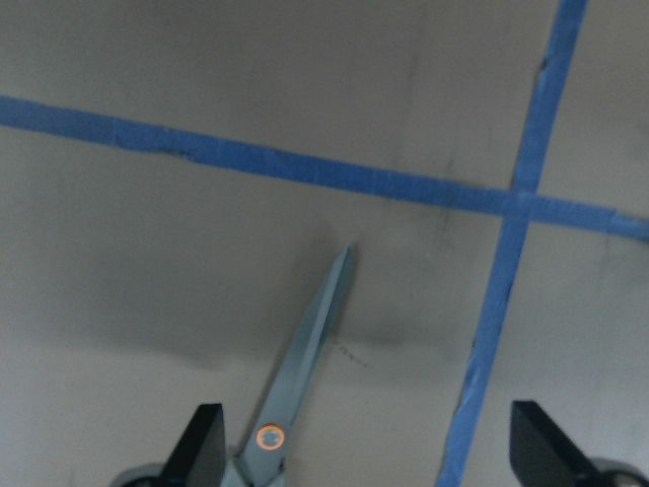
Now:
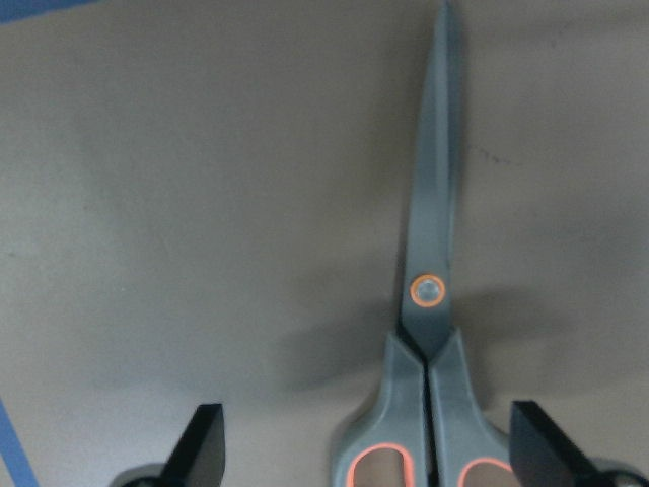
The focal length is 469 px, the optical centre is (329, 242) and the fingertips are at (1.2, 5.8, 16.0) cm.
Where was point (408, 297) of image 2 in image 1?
[254, 438]
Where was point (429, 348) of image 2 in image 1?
[258, 479]
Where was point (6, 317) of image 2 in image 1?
out of view
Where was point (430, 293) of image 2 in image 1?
[271, 440]
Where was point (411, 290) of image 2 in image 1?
[258, 434]
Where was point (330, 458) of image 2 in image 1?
out of view
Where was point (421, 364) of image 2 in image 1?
out of view
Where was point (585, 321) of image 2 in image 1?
out of view
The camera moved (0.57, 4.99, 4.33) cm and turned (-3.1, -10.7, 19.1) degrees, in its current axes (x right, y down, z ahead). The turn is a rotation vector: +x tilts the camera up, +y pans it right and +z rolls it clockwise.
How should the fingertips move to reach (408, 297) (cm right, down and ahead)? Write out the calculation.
Same point in image 1: (254, 438)
Lens distortion: small
With the camera's turn undone = (254, 438) rotated by (3.1, 10.7, -19.1) degrees = (404, 408)
Disparity in y = 408 - 297 = 111 px
Pixels from centre = 408 - 242 = 166 px
Depth = (focal length * move down - pixels from centre * move ahead) / disparity = (469 * 4.99 - 166 * 4.33) / 111 = (2340.31 - 718.78) / 111 = 1621.53 / 111 = 14.6 cm
Right of the camera = (x - centre x) * depth / focal length = (408 - 329) * 14.6 / 469 = 2.5 cm
Down from the camera = (y - centre y) * depth / focal length = (297 - 242) * 14.6 / 469 = 1.7 cm
Offset = (right, down, depth) - fingertips = (2.5, 1.7, 14.6) - (1.2, 5.8, 16.0) = (1.3, -4.1, -1.4) cm
Between the fingers? no
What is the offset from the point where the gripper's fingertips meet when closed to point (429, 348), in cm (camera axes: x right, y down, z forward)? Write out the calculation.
Same point in image 1: (258, 479)
Lens distortion: small
With the camera's turn undone = (258, 479) rotated by (3.1, 10.7, -19.1) degrees = (421, 445)
Disparity in y = 445 - 348 = 97 px
Pixels from centre = 445 - 242 = 203 px
Depth = (focal length * move down - pixels from centre * move ahead) / disparity = (469 * 4.99 - 203 * 4.33) / 97 = (2340.31 - 878.99) / 97 = 1461.32 / 97 = 15.1 cm
Right of the camera = (x - centre x) * depth / focal length = (429 - 329) * 15.1 / 469 = 3.2 cm
Down from the camera = (y - centre y) * depth / focal length = (348 - 242) * 15.1 / 469 = 3.4 cm
Offset = (right, down, depth) - fingertips = (3.2, 3.4, 15.1) - (1.2, 5.8, 16.0) = (2.0, -2.4, -0.9) cm
Between the fingers? no
